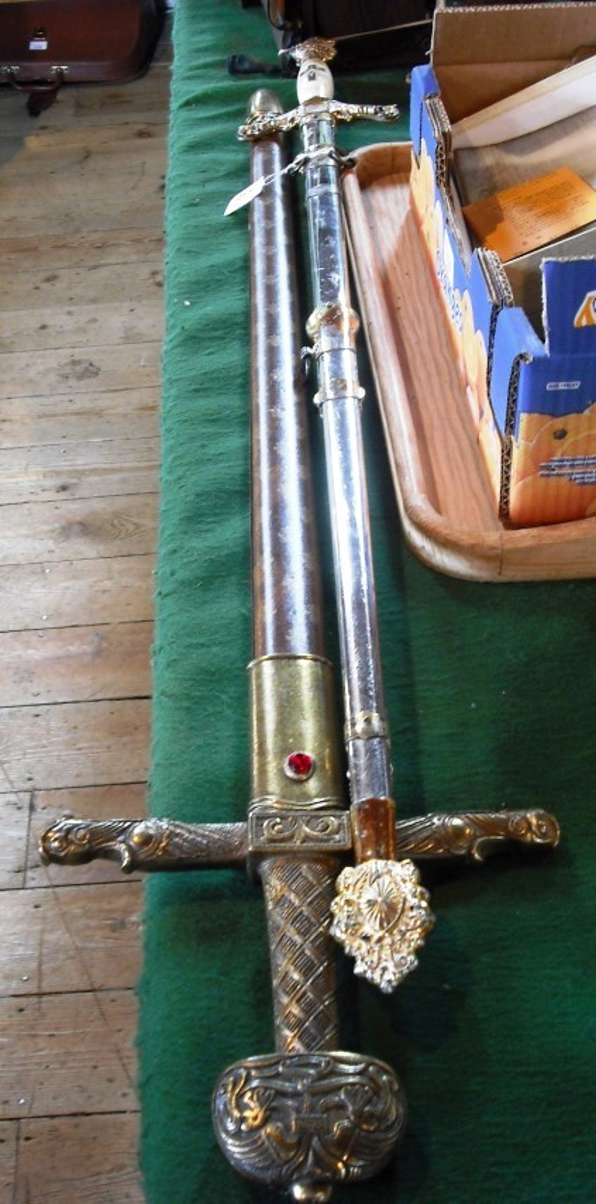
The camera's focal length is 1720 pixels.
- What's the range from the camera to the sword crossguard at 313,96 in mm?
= 1211
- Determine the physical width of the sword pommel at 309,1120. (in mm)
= 79
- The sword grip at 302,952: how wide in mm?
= 29
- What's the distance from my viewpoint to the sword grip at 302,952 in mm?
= 766
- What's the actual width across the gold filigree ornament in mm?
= 45
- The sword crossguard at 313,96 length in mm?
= 113
